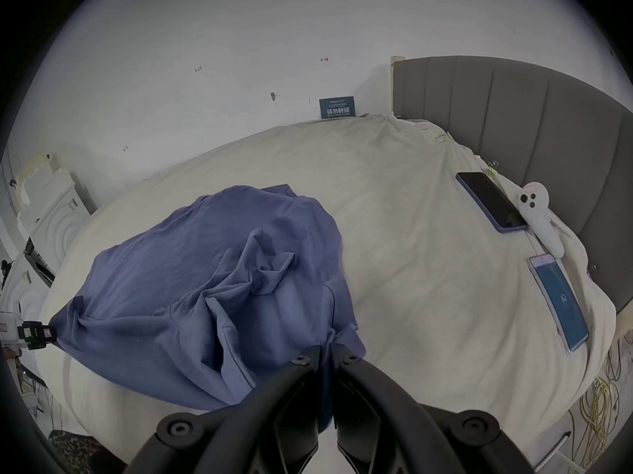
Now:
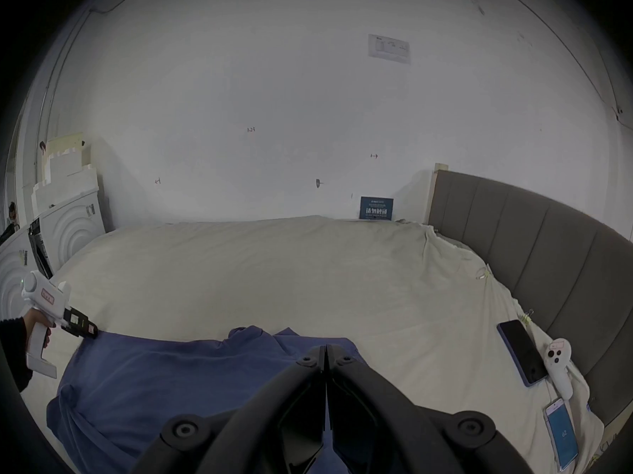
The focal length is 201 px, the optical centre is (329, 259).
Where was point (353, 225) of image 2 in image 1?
[313, 124]
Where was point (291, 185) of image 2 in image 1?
[248, 105]
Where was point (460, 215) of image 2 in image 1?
[418, 96]
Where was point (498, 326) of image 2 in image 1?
[458, 176]
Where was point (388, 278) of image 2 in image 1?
[336, 148]
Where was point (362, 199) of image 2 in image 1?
[321, 101]
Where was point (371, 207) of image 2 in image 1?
[331, 108]
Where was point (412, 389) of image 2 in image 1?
[348, 220]
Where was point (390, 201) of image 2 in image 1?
[350, 99]
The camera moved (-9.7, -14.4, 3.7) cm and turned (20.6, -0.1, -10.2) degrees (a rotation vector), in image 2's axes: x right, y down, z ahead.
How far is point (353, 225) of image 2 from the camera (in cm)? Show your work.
In image 1: (313, 124)
Lens distortion: too large to triangulate
Depth ~ 87.7 cm
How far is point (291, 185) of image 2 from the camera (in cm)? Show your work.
In image 1: (248, 105)
Lens distortion: too large to triangulate
Depth ~ 95.4 cm
